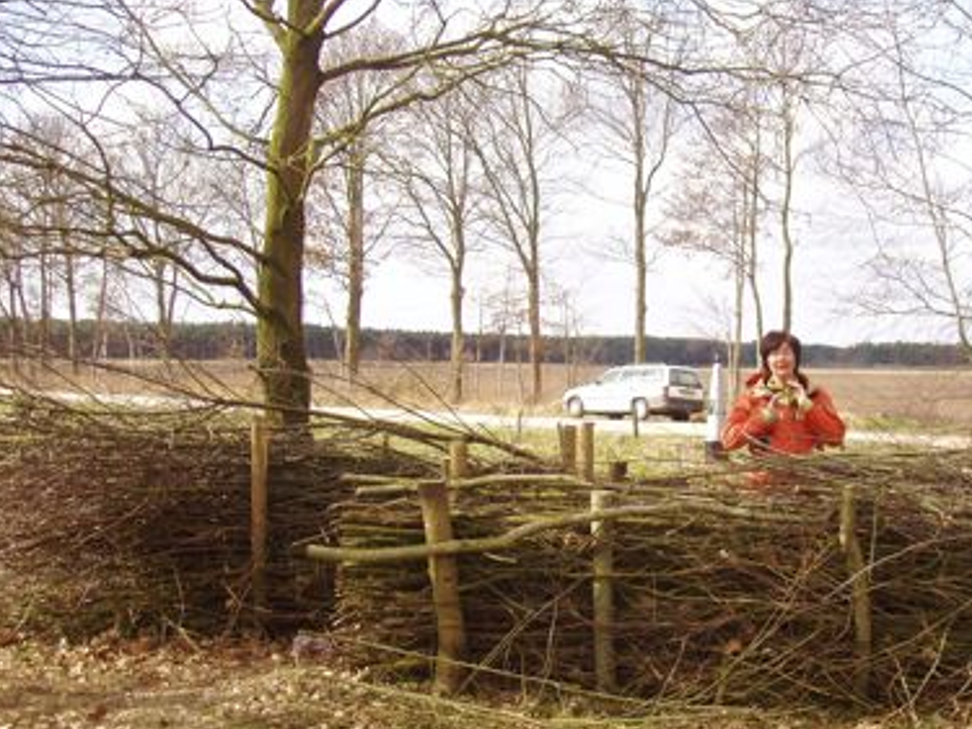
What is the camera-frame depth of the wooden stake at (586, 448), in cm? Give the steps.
Edge pixels: (586, 421), (587, 482)
Real size across the line of sight ~ 36.8 cm
Apparent size = sqrt((587 - 586)**2 + (482 - 421)**2) = 61 px
Focal length ~ 1140 px
Distance = focal length * real size / apparent size = 1140 * 36.8 / 61 = 687.7 cm
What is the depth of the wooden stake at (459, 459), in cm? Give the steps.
Edge pixels: (459, 438), (458, 479)
Real size across the line of sight ~ 21.3 cm
Apparent size = sqrt((459 - 458)**2 + (479 - 438)**2) = 41 px
Distance = focal length * real size / apparent size = 1140 * 21.3 / 41 = 592.2 cm
